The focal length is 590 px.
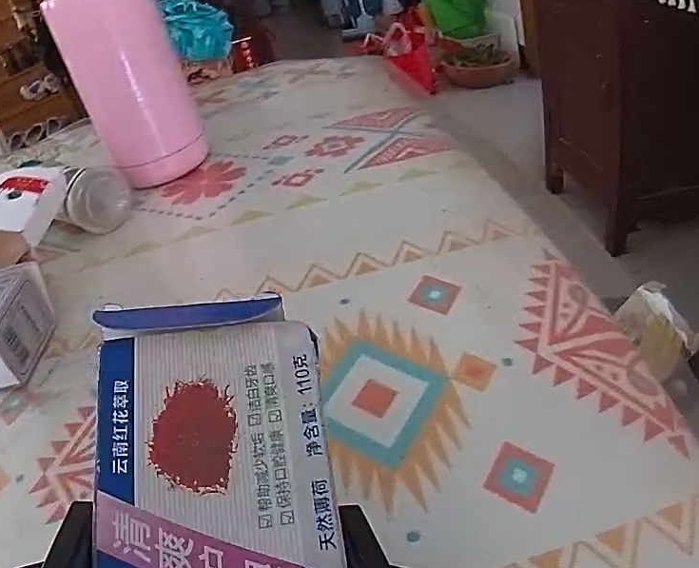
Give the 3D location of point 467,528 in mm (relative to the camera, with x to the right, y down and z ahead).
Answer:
(36, 67, 154)

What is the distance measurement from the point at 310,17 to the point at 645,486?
434.7cm

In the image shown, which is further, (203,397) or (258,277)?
(258,277)

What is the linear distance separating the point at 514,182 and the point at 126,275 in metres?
0.210

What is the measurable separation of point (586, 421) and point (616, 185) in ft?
4.424

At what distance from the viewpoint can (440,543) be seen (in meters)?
0.151

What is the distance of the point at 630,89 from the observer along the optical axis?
118.7 centimetres

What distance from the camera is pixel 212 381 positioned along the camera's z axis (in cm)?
11.8

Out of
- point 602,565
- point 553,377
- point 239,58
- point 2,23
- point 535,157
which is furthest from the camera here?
point 2,23

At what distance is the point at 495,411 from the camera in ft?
0.611

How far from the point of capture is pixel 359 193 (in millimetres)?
314

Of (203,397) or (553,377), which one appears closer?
(203,397)

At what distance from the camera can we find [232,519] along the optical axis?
0.099 metres

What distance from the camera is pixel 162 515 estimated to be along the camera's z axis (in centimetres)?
9.7

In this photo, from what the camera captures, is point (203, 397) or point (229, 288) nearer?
point (203, 397)

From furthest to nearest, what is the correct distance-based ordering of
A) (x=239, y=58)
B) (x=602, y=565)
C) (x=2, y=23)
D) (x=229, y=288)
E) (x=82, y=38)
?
(x=2, y=23) > (x=239, y=58) > (x=82, y=38) > (x=229, y=288) > (x=602, y=565)

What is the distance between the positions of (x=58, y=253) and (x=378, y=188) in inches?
7.69

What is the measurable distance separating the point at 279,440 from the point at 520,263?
16.6cm

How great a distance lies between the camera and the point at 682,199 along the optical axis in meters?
1.409

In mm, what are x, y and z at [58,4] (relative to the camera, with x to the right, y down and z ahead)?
(-162, -177, 293)

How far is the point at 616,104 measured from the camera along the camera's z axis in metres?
1.223

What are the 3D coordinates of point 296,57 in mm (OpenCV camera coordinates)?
(-258, -1345, 3284)

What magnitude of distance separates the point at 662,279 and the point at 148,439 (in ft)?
4.966
